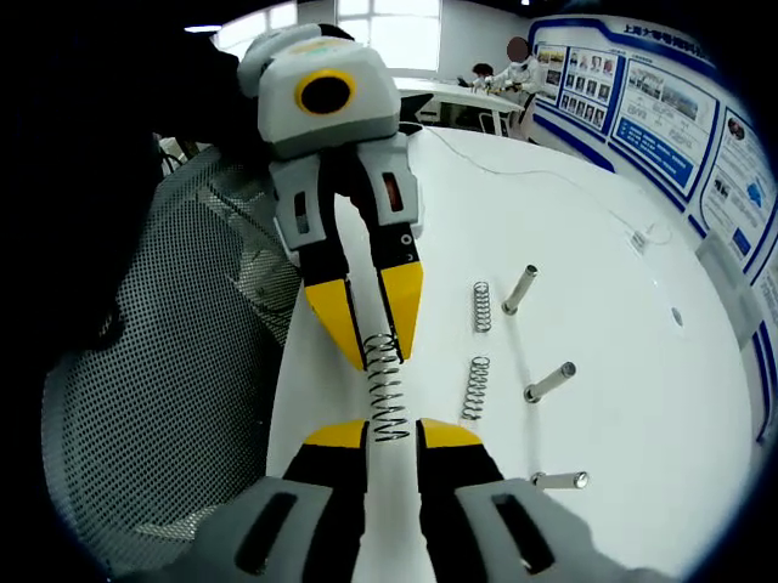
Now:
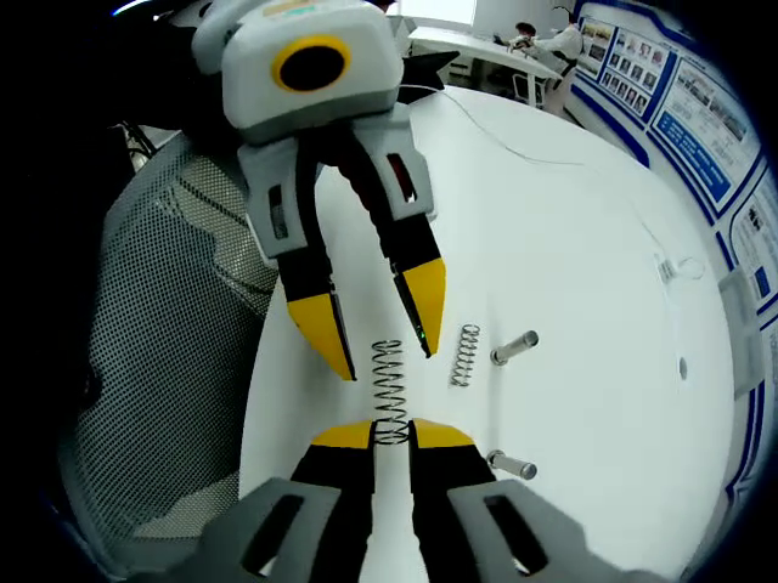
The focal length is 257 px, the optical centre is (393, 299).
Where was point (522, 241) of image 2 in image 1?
[506, 228]
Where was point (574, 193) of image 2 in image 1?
[543, 194]
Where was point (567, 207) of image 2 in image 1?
[538, 203]
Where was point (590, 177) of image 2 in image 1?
[555, 181]
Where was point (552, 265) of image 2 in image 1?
[535, 243]
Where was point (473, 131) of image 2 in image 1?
[451, 158]
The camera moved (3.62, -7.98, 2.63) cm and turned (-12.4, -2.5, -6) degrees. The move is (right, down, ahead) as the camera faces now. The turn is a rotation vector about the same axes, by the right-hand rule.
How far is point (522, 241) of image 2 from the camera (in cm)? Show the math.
Match in image 1: (506, 228)
Lens distortion: too large to triangulate
Depth ≈ 26.2 cm
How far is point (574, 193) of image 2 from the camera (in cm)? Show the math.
Match in image 1: (543, 194)
Lens distortion: too large to triangulate
Depth ≈ 31.4 cm
